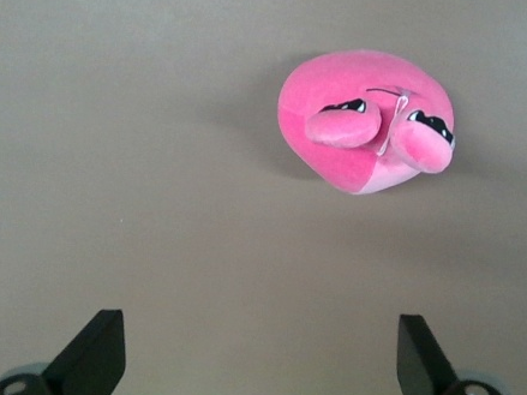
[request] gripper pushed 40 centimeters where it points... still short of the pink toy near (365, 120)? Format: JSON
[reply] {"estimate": false}
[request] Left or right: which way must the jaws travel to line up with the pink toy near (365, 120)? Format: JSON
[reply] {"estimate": "right"}
